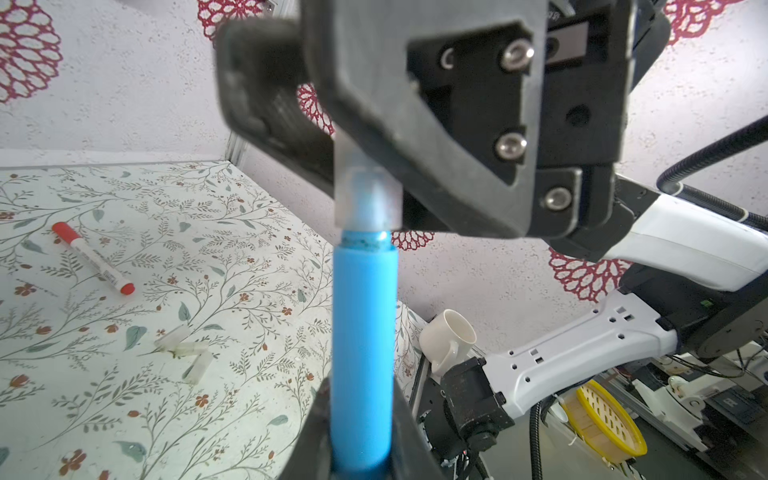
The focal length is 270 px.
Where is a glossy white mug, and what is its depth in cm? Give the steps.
Position in the image: (446, 337)
Edge pixels: (424, 355), (470, 324)
Size in the image = sqrt((470 - 424)**2 + (355 - 324)**2) = 55 px
Actual size ~ 11.7 cm
Depth = focal length * actual size / size in the image = 270 * 11.7 / 55 = 57.4 cm
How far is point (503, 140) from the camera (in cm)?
7.5
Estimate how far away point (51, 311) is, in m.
0.310
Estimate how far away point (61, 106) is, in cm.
46.2
